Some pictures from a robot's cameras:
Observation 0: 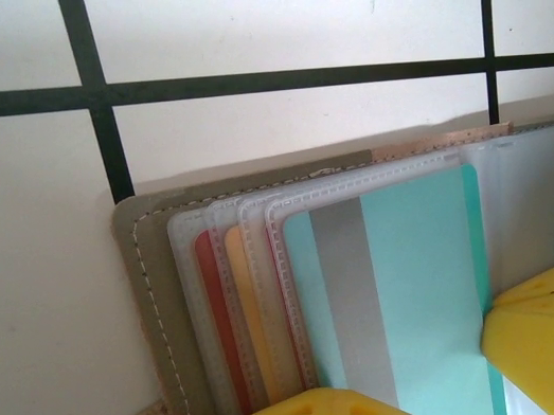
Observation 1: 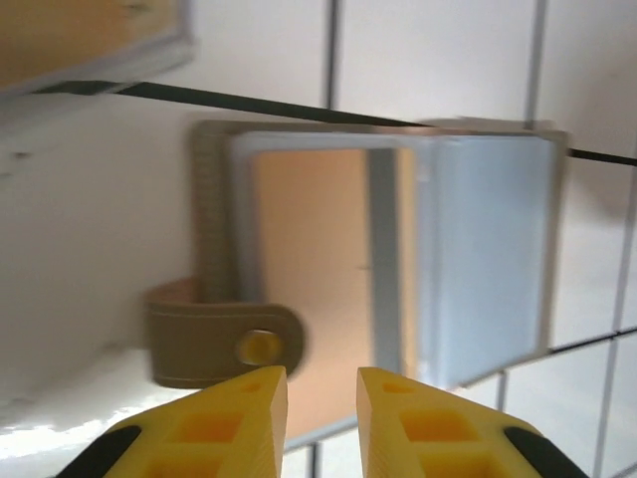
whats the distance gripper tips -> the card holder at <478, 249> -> Looks like 9.0 centimetres.
